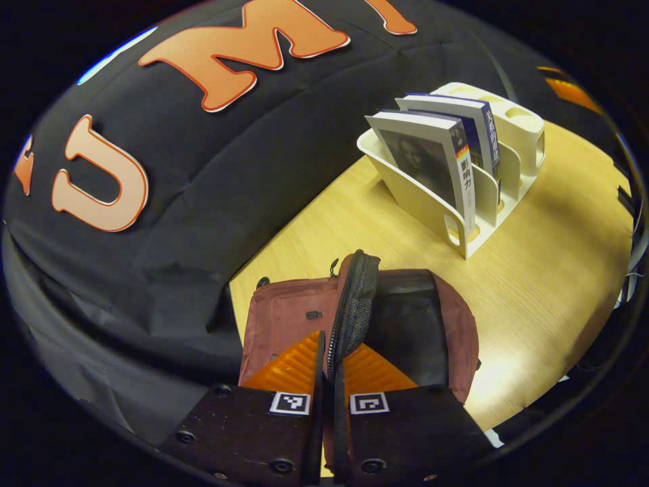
Q1. I'd like to know which is nearer the camera: the surface at (347, 319) or the cream bookshelf at (419, 203).
A1. the surface at (347, 319)

Q2. I'd like to know which is nearer the camera: the dark red schoolbag at (291, 318) or the surface at (231, 196).
A2. the dark red schoolbag at (291, 318)

Q3. I'd like to know which is nearer the camera: the surface at (424, 182) or the black cloth wall at (163, 223).
A3. the surface at (424, 182)

Q4. I'd like to know which is nearer the camera: the surface at (314, 250) or the surface at (265, 115).
A4. the surface at (265, 115)

Q5. I'd like to know which is nearer the camera: the surface at (502, 266) or the surface at (401, 245).
A5. the surface at (502, 266)

Q6. Find the distance between the cream bookshelf at (419, 203) and the black cloth wall at (163, 223). [mm]
A6. 567 mm

Q7. How far from the surface at (424, 182) is the surface at (314, 250)? [mm]
A7. 329 mm

Q8. Any idea how far the dark red schoolbag at (291, 318) is from the surface at (231, 196)? [mm]
A8. 348 mm

